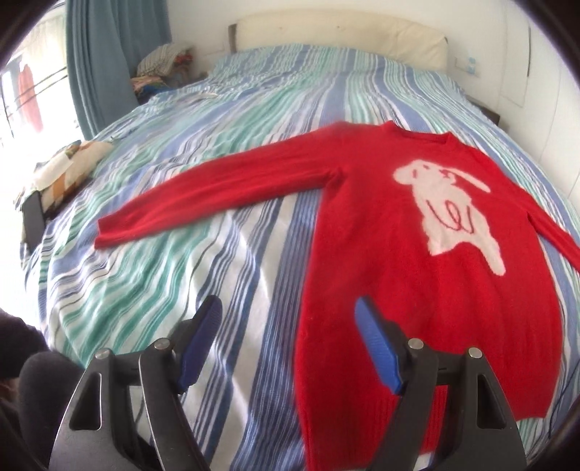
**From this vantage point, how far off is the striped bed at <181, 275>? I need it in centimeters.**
I'd estimate 18.5 cm.

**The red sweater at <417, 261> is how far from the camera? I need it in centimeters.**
18.1 cm, roughly.

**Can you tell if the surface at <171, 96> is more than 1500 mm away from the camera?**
No.

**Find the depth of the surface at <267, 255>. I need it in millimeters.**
Its depth is about 198 mm.

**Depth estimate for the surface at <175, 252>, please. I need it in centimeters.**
About 20.5 cm from the camera.

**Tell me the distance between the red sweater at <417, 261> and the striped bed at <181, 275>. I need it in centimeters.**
roughly 21.5 cm

